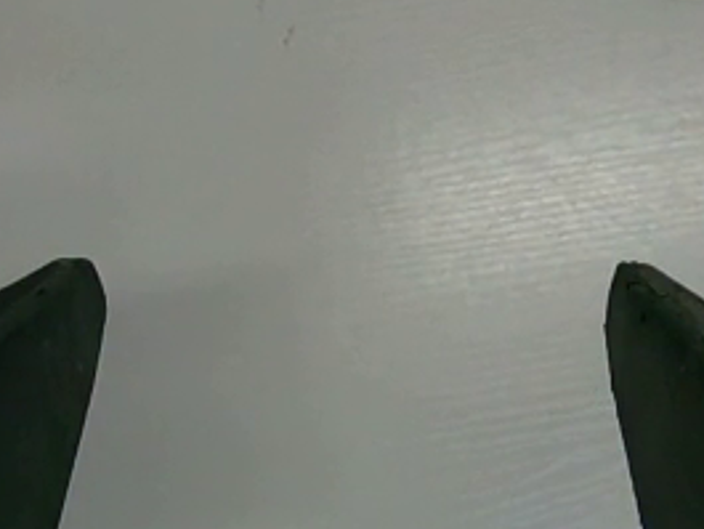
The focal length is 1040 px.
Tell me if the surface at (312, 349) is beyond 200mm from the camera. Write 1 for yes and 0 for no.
1
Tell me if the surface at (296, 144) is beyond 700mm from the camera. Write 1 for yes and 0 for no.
0
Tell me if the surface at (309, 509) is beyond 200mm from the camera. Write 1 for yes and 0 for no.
1
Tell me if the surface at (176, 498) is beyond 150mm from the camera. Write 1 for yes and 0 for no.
1
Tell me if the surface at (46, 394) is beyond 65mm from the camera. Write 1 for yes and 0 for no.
1
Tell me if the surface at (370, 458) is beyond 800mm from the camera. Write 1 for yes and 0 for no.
0
